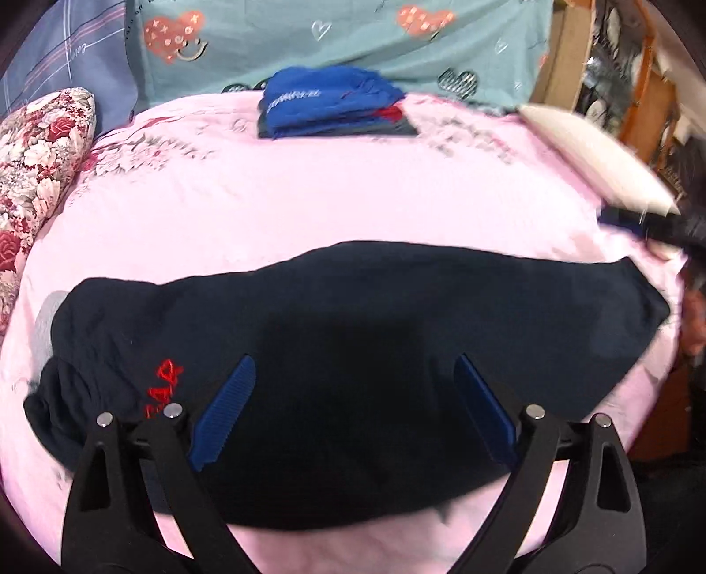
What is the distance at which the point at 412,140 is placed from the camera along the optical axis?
0.40m

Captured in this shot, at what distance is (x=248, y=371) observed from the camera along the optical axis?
106 millimetres

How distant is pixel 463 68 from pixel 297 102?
23.26 inches

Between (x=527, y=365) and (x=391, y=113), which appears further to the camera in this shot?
(x=391, y=113)

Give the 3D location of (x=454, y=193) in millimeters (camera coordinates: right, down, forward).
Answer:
(127, -109, 311)

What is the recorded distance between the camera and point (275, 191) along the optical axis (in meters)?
0.28

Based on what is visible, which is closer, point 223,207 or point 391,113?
point 223,207

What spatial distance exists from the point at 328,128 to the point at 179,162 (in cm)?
22.9

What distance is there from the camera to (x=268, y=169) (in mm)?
302

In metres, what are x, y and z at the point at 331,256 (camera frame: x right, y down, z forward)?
(-0.014, -0.016, 0.176)

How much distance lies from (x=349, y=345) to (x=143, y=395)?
5.10 inches

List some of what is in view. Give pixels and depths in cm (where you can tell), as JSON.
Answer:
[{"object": "teal heart-print cover", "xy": [353, 44]}, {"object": "red floral pillow", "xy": [40, 155]}, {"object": "cream quilted pillow", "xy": [591, 155]}, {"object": "dark navy pants", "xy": [353, 336], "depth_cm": 14.9}]

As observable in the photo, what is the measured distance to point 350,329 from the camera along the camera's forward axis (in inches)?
5.92

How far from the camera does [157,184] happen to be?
273 millimetres

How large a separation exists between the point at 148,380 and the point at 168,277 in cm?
10.3

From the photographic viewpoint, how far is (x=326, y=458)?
112 mm

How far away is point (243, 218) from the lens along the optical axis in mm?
245

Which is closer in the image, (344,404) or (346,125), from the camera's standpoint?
(344,404)
